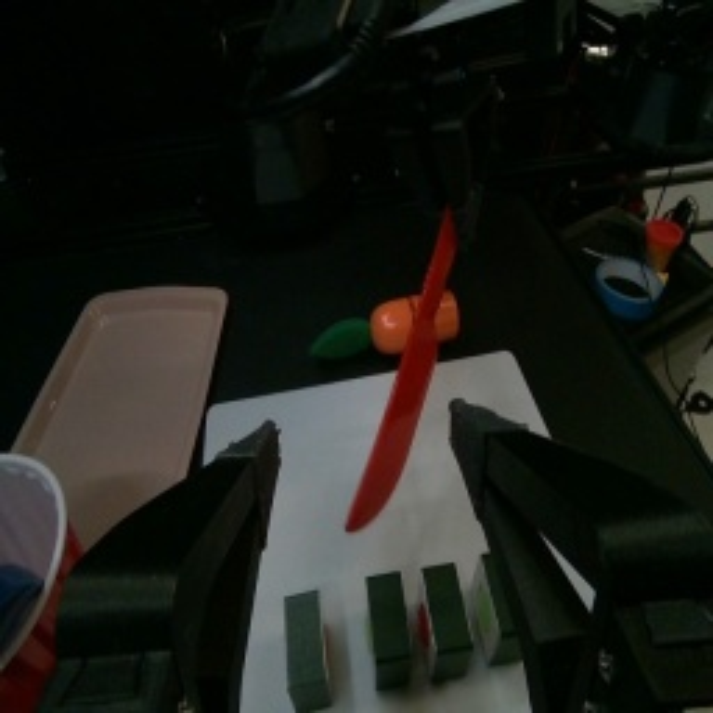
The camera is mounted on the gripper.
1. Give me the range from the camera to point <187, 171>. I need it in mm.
603 mm
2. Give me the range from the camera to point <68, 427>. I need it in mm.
358 mm
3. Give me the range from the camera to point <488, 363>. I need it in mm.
384 mm
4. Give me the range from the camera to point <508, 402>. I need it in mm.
360 mm
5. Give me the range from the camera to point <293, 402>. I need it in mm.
365 mm
